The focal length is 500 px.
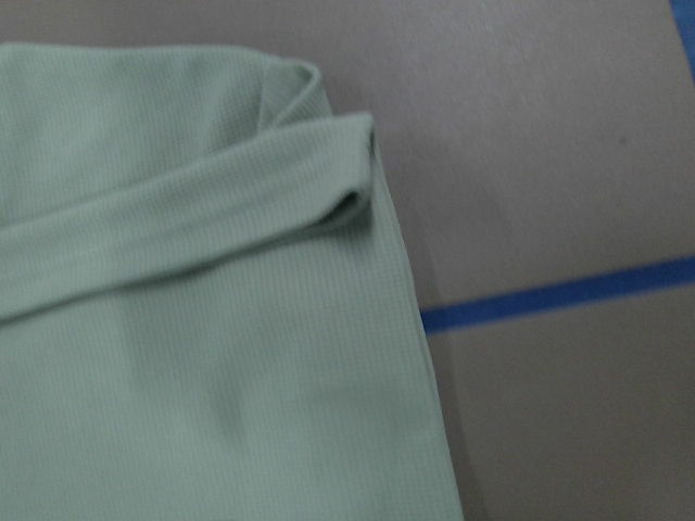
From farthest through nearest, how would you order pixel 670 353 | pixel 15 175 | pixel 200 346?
pixel 15 175 → pixel 200 346 → pixel 670 353

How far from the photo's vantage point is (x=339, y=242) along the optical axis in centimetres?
19.6

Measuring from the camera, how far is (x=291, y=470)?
0.191 metres

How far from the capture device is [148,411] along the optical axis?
0.668 ft

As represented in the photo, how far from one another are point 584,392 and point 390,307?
0.249ft

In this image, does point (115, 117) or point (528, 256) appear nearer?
point (528, 256)

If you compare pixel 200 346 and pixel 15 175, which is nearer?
pixel 200 346

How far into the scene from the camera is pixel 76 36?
9.18 inches

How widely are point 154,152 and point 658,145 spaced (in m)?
0.198

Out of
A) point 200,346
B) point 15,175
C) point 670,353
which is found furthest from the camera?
point 15,175

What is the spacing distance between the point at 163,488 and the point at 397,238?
137 millimetres

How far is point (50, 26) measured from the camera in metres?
0.237

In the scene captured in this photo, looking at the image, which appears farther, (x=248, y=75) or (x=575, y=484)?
(x=248, y=75)

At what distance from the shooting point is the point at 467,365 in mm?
189

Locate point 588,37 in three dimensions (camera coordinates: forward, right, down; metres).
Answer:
(0.191, 0.091, -0.084)

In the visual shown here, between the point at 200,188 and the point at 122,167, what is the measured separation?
0.135ft

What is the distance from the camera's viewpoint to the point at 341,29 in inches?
8.25

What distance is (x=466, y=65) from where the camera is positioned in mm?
199

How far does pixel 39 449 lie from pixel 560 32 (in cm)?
27.3

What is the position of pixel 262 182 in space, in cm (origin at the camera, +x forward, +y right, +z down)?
(19.8, -3.4, -3.0)

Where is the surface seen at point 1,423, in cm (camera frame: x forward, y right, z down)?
(21.8, -15.2, 7.2)

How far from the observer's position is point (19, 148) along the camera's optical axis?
226 millimetres

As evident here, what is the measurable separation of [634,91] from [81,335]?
0.787 feet
